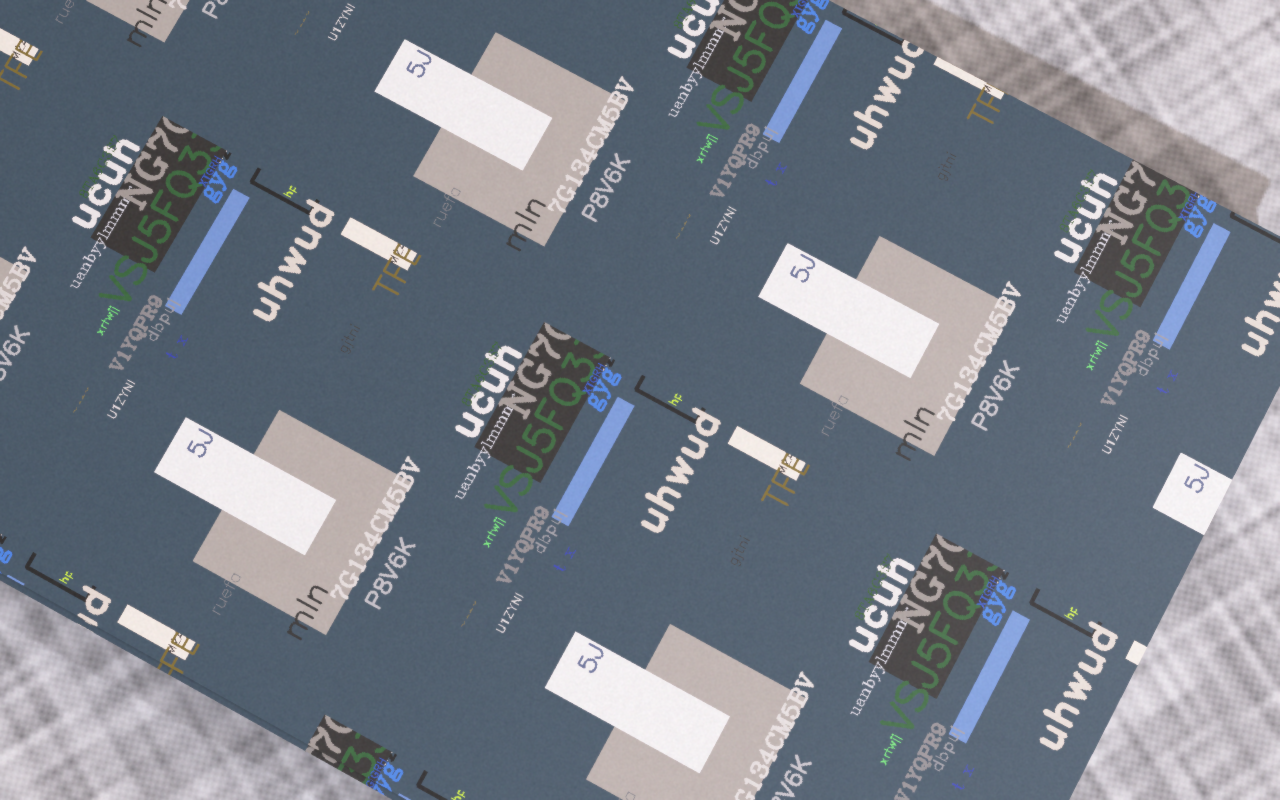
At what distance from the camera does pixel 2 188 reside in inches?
10.79

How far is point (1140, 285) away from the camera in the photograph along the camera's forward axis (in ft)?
0.894

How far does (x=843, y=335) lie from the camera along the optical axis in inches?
10.69

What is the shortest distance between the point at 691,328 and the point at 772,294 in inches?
0.46

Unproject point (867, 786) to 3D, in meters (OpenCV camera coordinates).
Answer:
(0.029, 0.049, 0.264)

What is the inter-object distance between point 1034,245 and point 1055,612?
48 millimetres

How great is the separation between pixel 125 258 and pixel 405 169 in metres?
0.039

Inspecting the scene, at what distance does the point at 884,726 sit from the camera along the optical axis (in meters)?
0.265

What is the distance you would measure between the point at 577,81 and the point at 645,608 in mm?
71

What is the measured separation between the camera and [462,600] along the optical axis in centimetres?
26.7

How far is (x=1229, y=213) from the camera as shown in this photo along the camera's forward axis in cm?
27.4

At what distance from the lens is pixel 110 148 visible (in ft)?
0.901

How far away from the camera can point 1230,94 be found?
0.299 metres

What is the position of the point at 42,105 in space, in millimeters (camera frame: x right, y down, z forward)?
(-80, -39, 276)

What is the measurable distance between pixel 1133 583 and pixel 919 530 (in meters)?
0.028

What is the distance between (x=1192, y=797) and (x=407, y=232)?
13.3 cm

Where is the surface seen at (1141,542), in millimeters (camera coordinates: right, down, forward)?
(65, 19, 268)

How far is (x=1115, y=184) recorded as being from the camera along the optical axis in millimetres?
274
